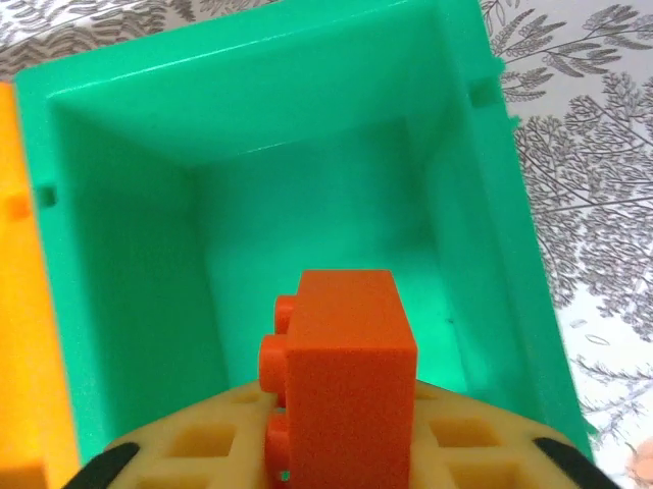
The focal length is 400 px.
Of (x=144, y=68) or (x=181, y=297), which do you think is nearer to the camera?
(x=144, y=68)

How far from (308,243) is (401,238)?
3.9cm

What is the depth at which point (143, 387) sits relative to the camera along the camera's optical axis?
0.371 ft

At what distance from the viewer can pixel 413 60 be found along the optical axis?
114 millimetres

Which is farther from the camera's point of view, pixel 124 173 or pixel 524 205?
pixel 124 173

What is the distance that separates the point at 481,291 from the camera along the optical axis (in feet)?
0.367

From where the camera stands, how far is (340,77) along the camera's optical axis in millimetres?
119

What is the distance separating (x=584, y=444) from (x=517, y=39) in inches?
6.07

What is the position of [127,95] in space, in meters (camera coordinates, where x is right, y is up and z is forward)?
(-0.055, 0.041, 0.107)

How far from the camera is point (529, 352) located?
0.290ft

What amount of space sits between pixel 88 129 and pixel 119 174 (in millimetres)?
16

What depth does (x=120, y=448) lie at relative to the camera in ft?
0.201

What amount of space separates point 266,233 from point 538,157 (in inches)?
4.65

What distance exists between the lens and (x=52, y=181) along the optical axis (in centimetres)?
10.2

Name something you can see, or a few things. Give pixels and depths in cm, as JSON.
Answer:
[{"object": "red-orange brick", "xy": [347, 357], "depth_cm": 5.7}, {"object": "green bin", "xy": [133, 255], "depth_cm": 12.3}]

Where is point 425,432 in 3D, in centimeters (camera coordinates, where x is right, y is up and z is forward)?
(1.6, -3.1, 6.6)

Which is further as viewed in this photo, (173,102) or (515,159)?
(173,102)

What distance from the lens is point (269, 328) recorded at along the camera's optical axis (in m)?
0.171
